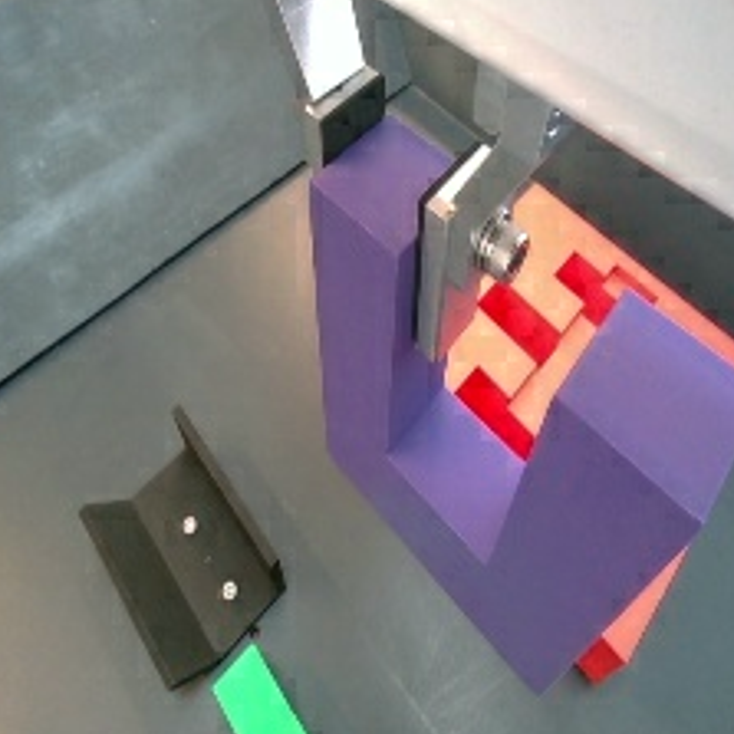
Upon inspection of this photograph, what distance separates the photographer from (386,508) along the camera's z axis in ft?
0.593

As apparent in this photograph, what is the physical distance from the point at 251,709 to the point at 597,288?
36.2 centimetres

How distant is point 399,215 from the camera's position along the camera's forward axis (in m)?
0.119

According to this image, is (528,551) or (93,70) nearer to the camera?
(528,551)

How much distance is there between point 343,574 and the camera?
37.5 cm

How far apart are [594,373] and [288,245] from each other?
0.447m

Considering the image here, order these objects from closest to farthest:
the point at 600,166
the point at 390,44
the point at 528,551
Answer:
1. the point at 528,551
2. the point at 600,166
3. the point at 390,44

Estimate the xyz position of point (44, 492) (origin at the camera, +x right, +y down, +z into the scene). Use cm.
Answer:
(-25.3, 7.4, 39.7)

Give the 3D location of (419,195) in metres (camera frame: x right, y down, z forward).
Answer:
(0.012, -0.030, 0.122)

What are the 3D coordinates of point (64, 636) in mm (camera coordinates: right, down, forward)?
(-212, 142, 351)

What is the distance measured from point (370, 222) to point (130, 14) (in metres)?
0.480

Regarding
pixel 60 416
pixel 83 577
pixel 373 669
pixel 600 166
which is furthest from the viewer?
pixel 600 166

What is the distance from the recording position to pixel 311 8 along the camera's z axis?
116 millimetres

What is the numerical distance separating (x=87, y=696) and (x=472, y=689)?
0.259 m

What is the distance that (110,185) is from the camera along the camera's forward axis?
47.4 centimetres

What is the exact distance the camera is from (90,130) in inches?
18.34

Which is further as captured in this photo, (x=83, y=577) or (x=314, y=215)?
(x=83, y=577)

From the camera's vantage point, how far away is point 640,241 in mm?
508

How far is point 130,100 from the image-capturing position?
18.97 inches

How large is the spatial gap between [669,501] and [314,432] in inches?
13.89

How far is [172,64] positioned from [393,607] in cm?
42.9

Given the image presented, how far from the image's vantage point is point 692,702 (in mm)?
342
